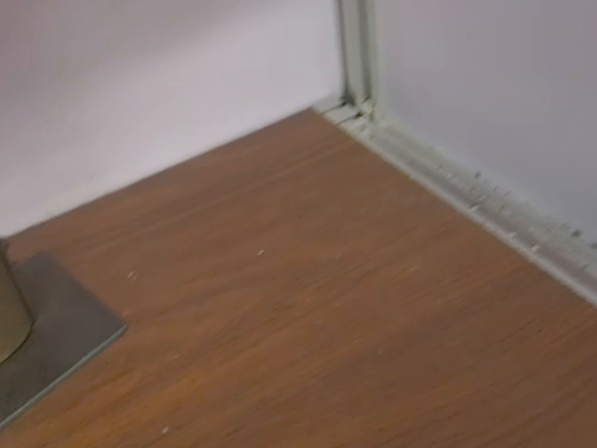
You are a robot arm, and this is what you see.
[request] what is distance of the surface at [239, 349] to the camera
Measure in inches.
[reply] 15.0 inches.
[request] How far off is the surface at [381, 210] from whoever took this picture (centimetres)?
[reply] 47.1 centimetres.
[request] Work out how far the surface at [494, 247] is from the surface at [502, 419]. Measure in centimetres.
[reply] 12.3 centimetres.
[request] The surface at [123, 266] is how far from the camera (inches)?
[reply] 18.0 inches.
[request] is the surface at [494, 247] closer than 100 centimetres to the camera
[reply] Yes.
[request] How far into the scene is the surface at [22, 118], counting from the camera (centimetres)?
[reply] 50.4 centimetres.
